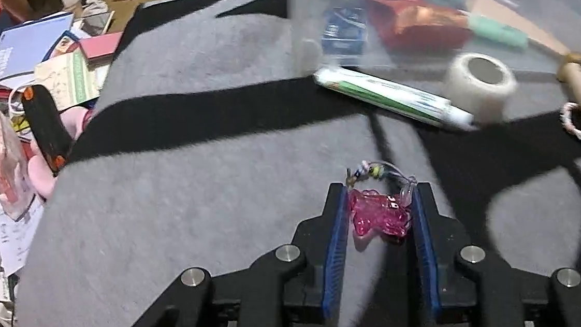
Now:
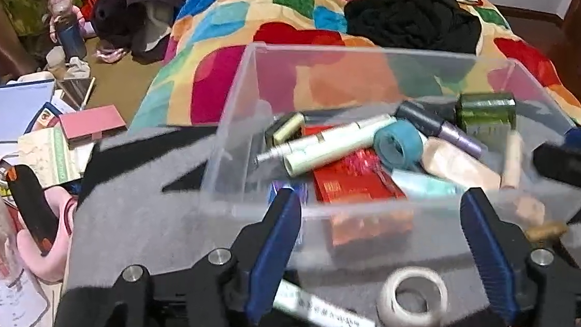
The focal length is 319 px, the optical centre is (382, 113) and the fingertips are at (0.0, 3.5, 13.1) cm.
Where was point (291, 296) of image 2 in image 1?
[358, 76]
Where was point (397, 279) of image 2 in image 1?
[467, 57]
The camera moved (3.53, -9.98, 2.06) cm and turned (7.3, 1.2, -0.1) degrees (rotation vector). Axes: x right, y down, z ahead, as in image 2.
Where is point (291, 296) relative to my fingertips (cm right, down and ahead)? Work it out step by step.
Match in image 1: (358, 76)
Lens distortion: too large to triangulate
Depth ≈ 15.0 cm
Right of the camera ≈ -5.0 cm
Down from the camera ≈ 10.1 cm
From the fingertips = (right, down, depth) − fingertips = (-5.0, 10.1, 15.0) − (0.0, 3.5, 13.1) = (-5.0, 6.6, 1.9) cm
Between the fingers? no
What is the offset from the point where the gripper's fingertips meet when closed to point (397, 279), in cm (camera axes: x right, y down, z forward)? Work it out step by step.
Match in image 1: (467, 57)
Lens distortion: too large to triangulate
Depth ≈ 15.9 cm
Right of the camera ≈ 0.9 cm
Down from the camera ≈ 9.2 cm
From the fingertips = (right, down, depth) − fingertips = (0.9, 9.2, 15.9) − (0.0, 3.5, 13.1) = (0.9, 5.7, 2.8) cm
Between the fingers? no
